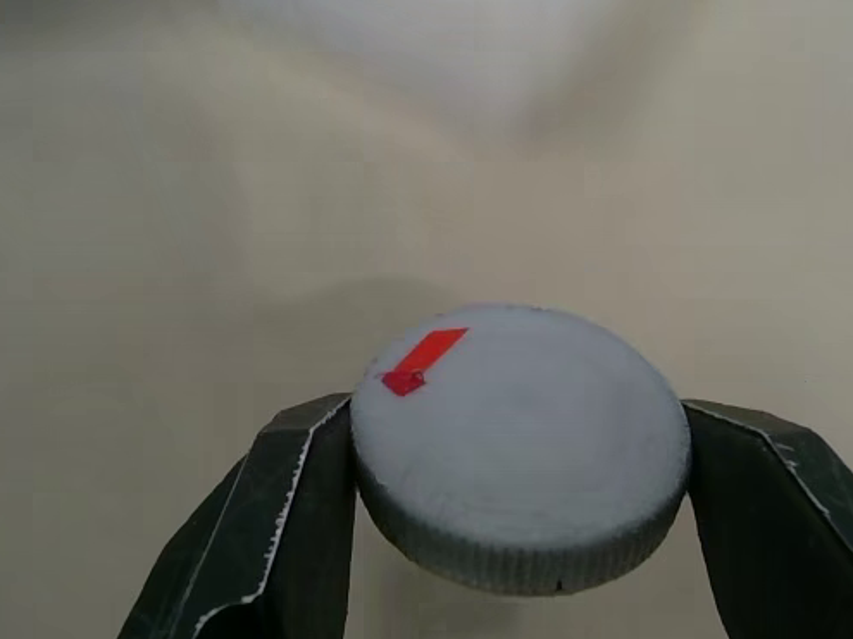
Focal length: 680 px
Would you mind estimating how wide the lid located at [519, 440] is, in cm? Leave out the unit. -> 4.3
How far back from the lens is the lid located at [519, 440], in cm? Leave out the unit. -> 8.6
